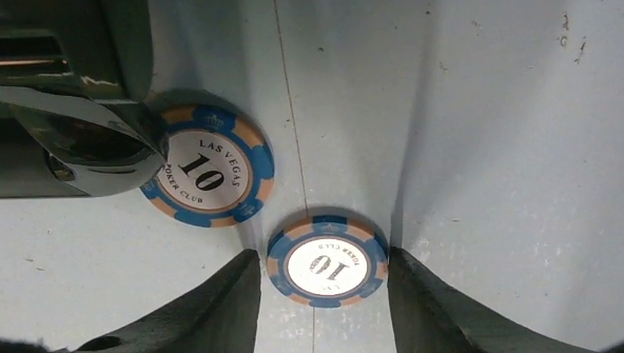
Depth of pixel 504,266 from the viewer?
roughly 0.149 m
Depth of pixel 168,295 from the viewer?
roughly 0.162 m
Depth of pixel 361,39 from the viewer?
roughly 0.110 m
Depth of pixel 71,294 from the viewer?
roughly 0.163 m
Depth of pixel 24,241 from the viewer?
roughly 0.149 m
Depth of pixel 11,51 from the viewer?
roughly 0.067 m
